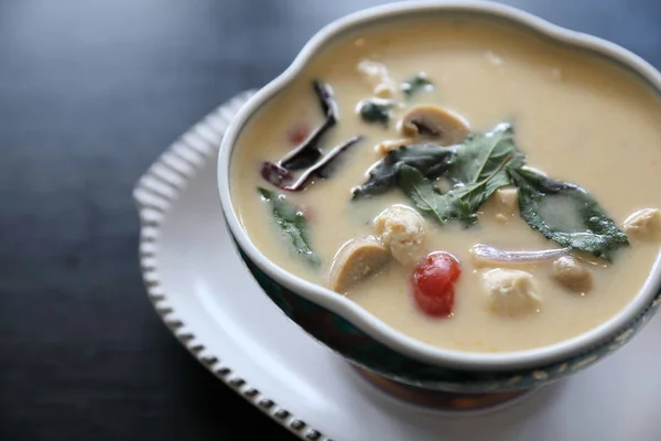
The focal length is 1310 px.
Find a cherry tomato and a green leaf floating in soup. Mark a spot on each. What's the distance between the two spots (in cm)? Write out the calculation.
Cherry tomato: pixel (436, 283), depth ≈ 44.1 cm
Green leaf floating in soup: pixel (566, 214), depth ≈ 46.6 cm
Gap across the image ≈ 5.4 cm
Depth gap = 46.6 - 44.1 = 2.5 cm
Distance = √(gap across the image² + depth gap²) = √(5.4² + 2.5²) = 6.0 cm
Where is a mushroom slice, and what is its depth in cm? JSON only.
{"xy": [434, 125], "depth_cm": 49.7}
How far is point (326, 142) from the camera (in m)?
0.50
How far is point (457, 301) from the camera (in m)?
0.44
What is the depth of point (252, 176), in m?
0.48
